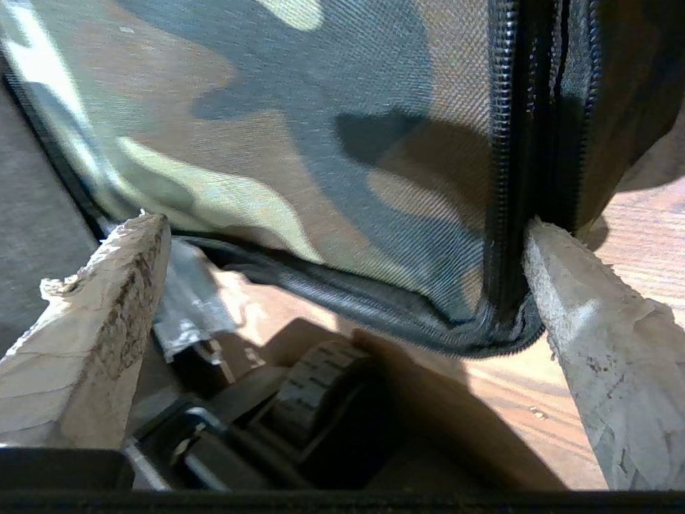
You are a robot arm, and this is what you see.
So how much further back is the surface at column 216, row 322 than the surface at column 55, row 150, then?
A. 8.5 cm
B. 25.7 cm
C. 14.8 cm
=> C
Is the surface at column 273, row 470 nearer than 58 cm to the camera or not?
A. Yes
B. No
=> A
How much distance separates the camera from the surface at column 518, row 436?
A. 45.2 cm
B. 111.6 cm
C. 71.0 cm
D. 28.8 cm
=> A
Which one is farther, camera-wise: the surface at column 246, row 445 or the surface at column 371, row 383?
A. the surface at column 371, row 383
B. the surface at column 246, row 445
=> A
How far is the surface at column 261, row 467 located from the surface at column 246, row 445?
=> 2.8 cm
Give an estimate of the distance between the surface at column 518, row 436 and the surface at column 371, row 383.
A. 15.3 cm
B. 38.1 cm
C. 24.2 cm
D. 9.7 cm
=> A
